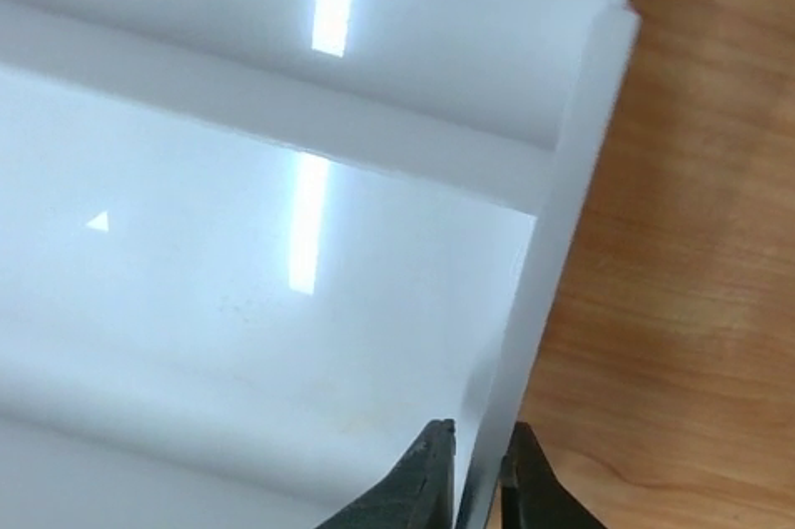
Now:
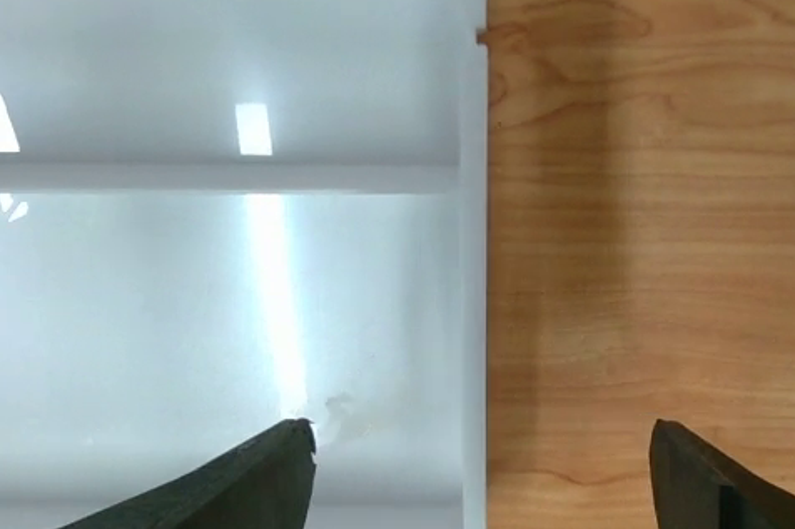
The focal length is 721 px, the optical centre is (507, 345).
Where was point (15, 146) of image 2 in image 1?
out of view
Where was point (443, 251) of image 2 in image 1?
[546, 132]
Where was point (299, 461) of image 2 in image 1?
on the gripper
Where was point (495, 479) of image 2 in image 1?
hidden
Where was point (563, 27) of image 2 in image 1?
out of view
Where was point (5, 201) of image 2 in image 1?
out of view
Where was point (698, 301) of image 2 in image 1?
out of view
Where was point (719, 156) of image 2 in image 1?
out of view
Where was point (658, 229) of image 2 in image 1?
out of view
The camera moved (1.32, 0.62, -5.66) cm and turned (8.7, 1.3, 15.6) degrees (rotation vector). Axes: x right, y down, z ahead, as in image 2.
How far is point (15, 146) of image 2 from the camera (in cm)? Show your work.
Same point in image 1: out of view, so can't triangulate
Depth by eye ≈ 17.8 cm
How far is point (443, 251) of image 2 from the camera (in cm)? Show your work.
Same point in image 1: (546, 132)
Lens distortion: small
Without the rotation = (546, 132) rotated by (-8.7, -1.3, -15.6) degrees = (487, 245)
Parallax in x = 487 - 443 = 44 px
Pixels from centre = 487 - 507 = -20 px
Depth = (focal length * move right - pixels from centre * move ahead) / parallax = (721 * 1.32 - (-20) * (-5.66)) / 44 = (951.72 - 113.2) / 44 = 838.52 / 44 = 19.1 cm
